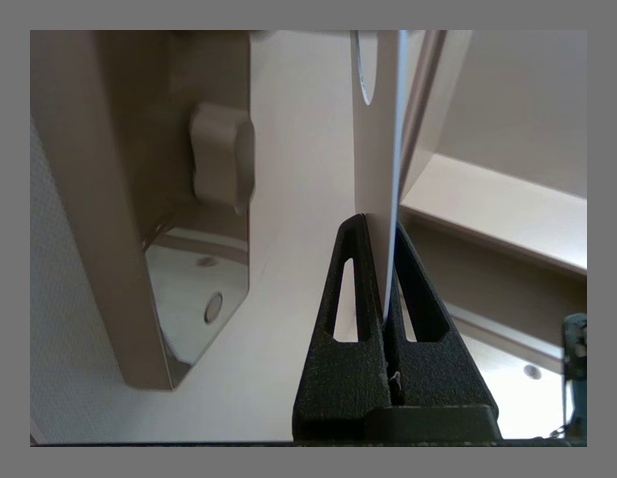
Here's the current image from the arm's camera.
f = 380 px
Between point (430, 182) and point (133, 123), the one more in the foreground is point (133, 123).
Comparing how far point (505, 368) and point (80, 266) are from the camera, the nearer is point (80, 266).
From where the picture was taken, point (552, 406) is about 102.2 centimeters away.
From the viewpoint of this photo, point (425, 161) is 126.6 centimeters away.
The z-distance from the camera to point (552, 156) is 116.4 centimeters.
